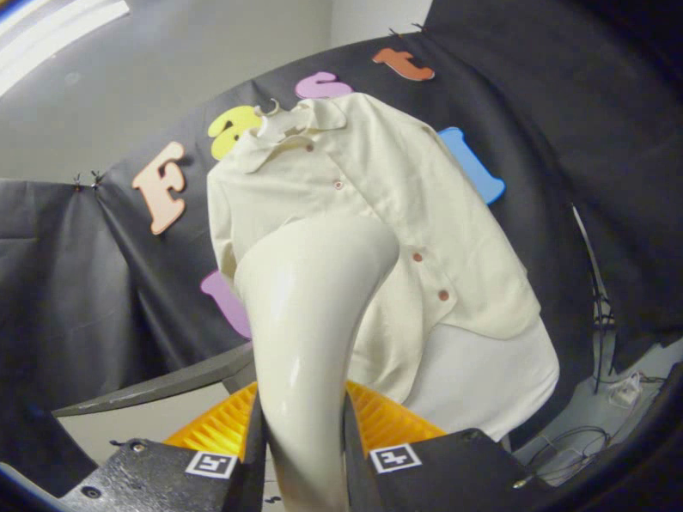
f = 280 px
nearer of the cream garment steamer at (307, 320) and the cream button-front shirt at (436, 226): The cream garment steamer.
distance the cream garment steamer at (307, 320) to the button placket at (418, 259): 12.5 inches.
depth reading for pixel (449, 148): 32.3 inches.
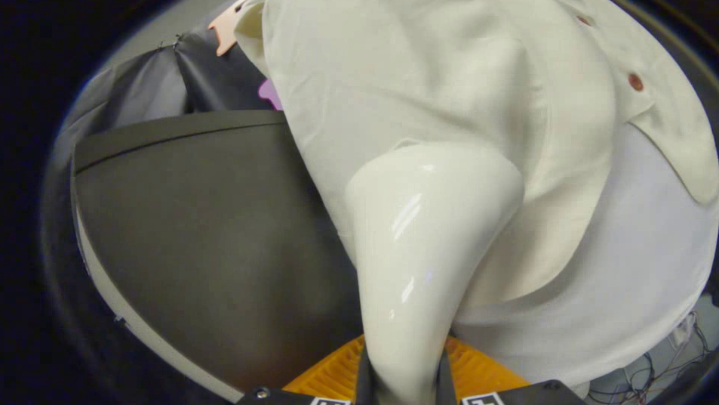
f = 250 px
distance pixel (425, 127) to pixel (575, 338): 9.7 inches.
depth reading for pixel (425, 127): 6.6 inches.
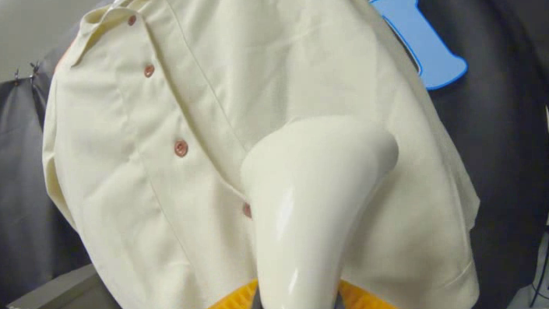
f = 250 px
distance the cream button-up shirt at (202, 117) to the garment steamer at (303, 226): 5.3 inches.
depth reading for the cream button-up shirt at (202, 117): 7.8 inches.
